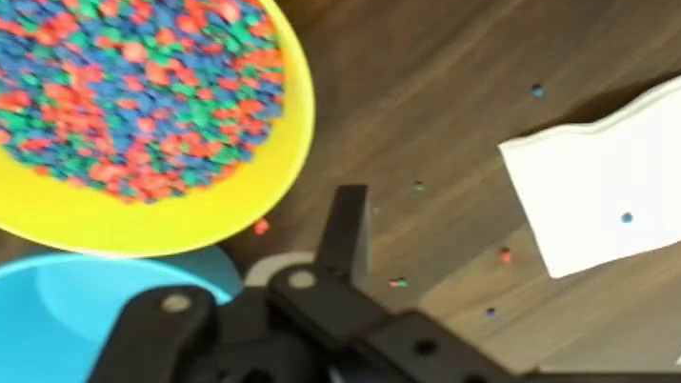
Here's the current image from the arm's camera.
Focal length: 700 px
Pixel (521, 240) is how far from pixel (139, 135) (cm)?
23.9 centimetres
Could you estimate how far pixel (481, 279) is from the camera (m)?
0.464 metres
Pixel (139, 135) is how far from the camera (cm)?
34.3 centimetres
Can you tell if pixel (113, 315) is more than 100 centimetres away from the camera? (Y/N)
N
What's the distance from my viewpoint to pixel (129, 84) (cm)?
31.4 centimetres
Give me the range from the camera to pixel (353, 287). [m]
0.115 metres
